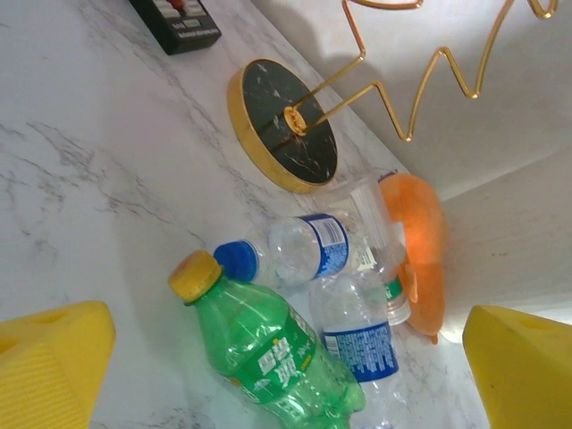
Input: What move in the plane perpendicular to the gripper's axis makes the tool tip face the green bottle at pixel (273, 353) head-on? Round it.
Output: left: 1 cm / down: 10 cm
